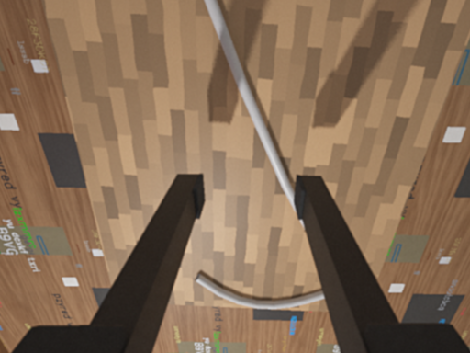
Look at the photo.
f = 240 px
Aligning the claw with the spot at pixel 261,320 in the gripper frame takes 0 in to the right and 7 in down.
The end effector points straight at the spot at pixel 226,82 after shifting 1 in to the left and 2 in up.
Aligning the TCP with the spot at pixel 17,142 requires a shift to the left.
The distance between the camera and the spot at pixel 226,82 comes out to 6 in.
